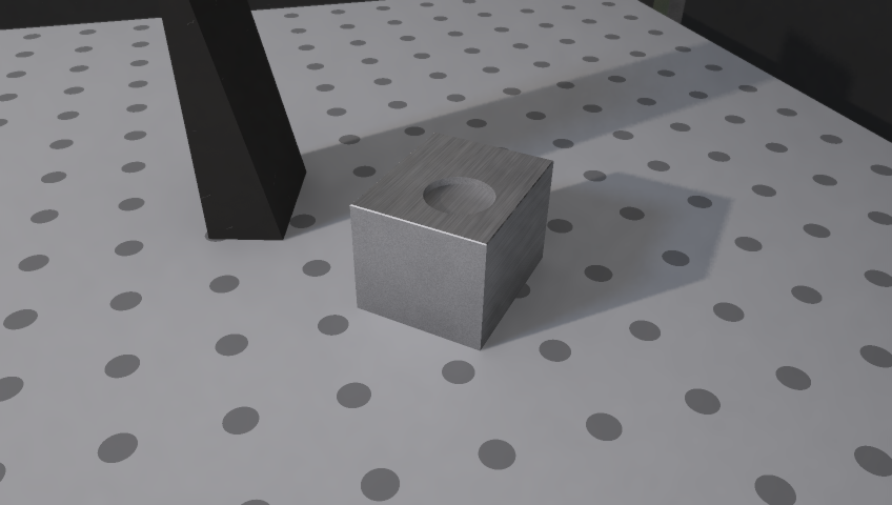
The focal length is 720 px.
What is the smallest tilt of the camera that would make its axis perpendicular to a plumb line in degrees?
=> 36
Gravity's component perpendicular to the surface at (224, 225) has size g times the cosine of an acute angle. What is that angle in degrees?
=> 90
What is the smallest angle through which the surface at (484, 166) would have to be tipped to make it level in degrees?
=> 0
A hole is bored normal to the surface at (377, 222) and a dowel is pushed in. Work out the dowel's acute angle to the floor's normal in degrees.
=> 90
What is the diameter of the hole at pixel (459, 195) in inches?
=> 1.4
